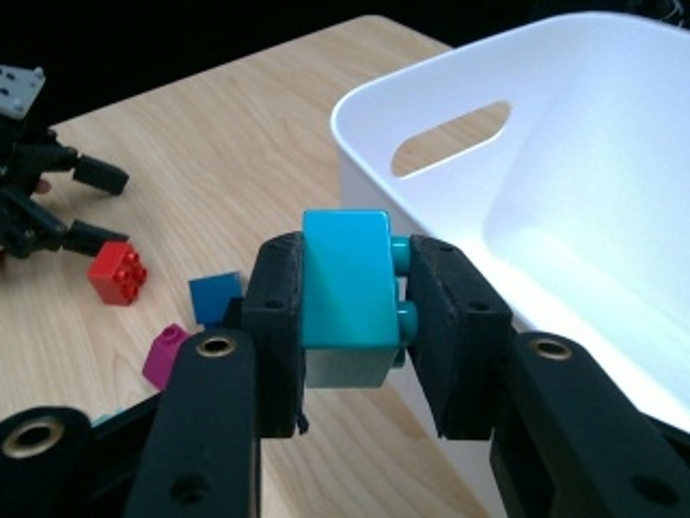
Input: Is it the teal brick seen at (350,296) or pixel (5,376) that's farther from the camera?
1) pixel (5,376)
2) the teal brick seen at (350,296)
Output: 1)
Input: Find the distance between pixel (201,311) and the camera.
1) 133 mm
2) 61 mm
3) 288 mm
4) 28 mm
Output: 3)
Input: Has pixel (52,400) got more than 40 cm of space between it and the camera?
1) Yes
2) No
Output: 2)
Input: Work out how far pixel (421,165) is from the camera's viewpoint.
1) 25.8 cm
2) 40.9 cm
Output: 2)
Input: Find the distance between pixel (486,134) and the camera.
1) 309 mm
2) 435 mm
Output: 2)
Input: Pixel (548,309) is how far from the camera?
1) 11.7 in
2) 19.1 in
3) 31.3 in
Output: 1)
